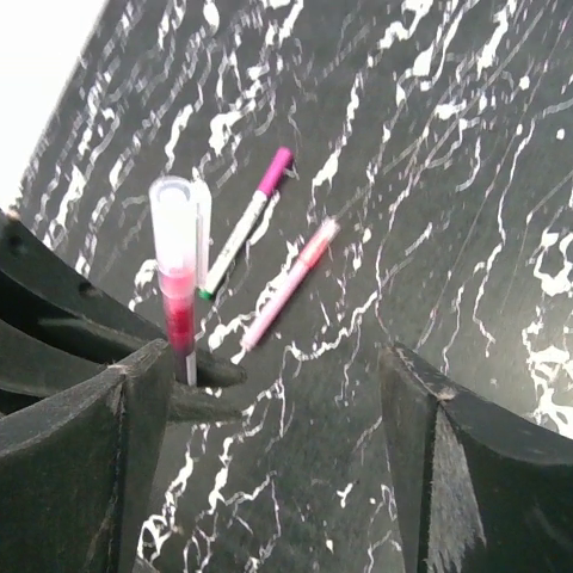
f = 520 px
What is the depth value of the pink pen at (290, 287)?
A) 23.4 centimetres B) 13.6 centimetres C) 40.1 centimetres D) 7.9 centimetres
C) 40.1 centimetres
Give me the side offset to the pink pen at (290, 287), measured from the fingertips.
right by 0.3 centimetres
